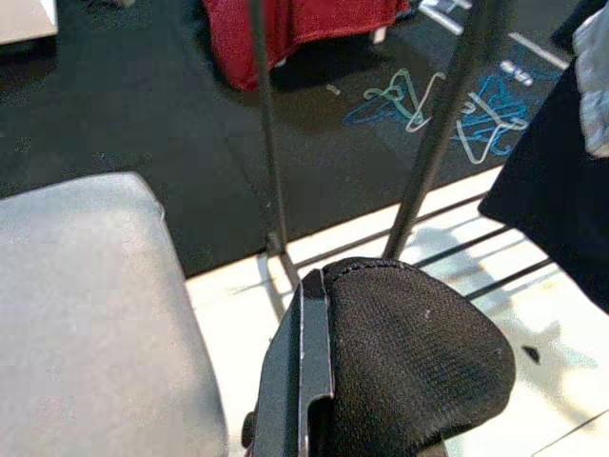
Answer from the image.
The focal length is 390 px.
- viewer distance to the spot at pixel (109, 352) (centimeters): 48.6
- viewer distance to the spot at pixel (172, 346) (centimeters): 49.8
- viewer distance to the spot at pixel (232, 279) (centimeters): 97.6
- viewer distance to the spot at pixel (284, 434) (centimeters): 7.0
- viewer distance to the spot at pixel (540, 276) (centimeters): 98.8
- viewer distance to the spot at pixel (386, 335) (centimeters): 8.5
